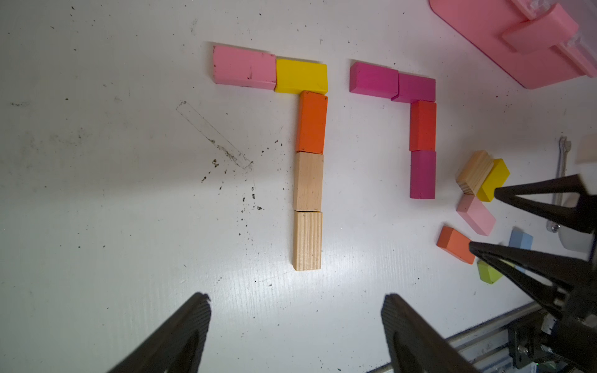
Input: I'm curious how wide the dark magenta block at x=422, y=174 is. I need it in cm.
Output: 3 cm, roughly.
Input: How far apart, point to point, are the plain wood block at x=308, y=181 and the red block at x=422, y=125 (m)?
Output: About 0.17 m, straight-line.
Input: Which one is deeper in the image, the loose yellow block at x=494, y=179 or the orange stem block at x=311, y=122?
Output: The loose yellow block is more distant.
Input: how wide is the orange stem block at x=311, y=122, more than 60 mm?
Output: No
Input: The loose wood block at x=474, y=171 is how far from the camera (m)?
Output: 0.30 m.
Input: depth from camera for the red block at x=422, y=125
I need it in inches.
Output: Looks like 11 in.
